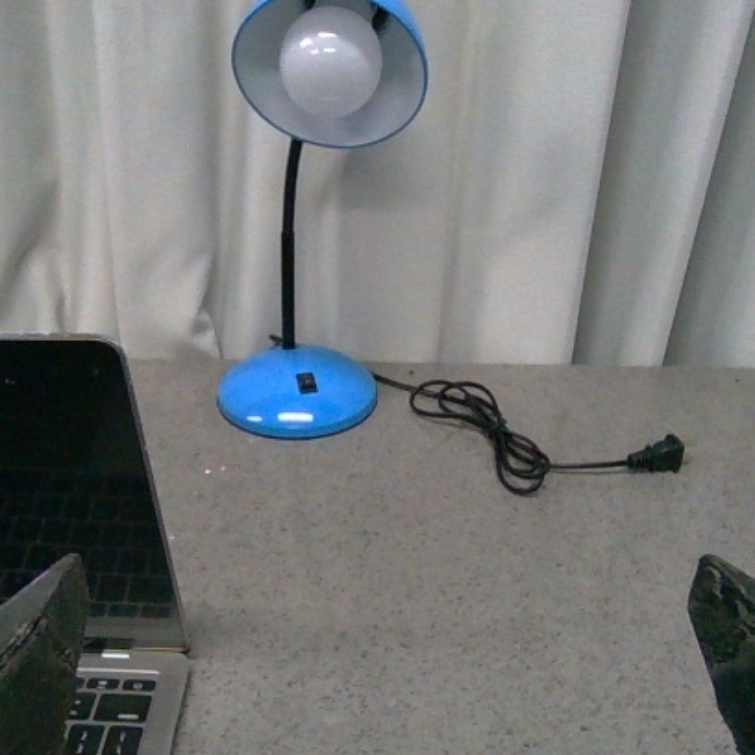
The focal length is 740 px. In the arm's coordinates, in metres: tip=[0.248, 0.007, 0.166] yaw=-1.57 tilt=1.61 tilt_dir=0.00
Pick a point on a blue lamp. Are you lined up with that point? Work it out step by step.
Blue lamp: at (322, 69)
Going straight down, the gripper lands: below the picture
Gap right in the picture ≈ -0.003 m
Gap up in the picture ≈ 0.377 m
Picture right, in the arm's axes = (cos(yaw), sin(yaw)) = (cos(-1.57), sin(-1.57)) = (0.001, -1.000)
Picture up, in the arm's axes = (-sin(yaw), cos(yaw)) = (1.000, 0.001)
Move = gap right × picture right + gap up × picture up = -0.003 × (0.001, -1.000) + 0.377 × (1.000, 0.001) = (0.377, 0.003) m
Goal = tip + move = (0.248, 0.007) + (0.377, 0.003) = (0.625, 0.010) m
Distance to move = √(0.377² + 0.003²) = 0.377 m
Lined up (within 0.02 m)? 0.377 ≥ 0.02, so no
